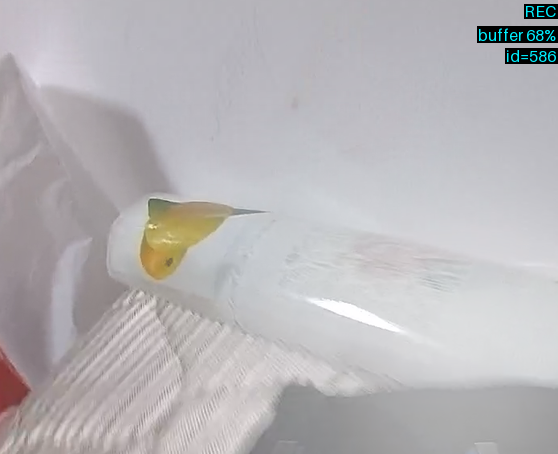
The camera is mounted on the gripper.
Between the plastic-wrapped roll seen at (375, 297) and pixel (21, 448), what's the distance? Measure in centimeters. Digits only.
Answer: 21.0
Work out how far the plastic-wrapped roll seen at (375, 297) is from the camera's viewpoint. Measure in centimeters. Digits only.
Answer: 19.3
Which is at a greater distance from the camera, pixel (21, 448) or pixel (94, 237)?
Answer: pixel (94, 237)
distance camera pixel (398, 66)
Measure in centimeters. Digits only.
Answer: 18.6
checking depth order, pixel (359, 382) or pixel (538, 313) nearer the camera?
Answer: pixel (538, 313)
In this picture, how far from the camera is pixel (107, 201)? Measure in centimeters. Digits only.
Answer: 31.2
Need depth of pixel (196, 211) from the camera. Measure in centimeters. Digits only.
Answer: 27.8
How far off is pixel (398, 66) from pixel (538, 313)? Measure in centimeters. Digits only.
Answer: 11.0
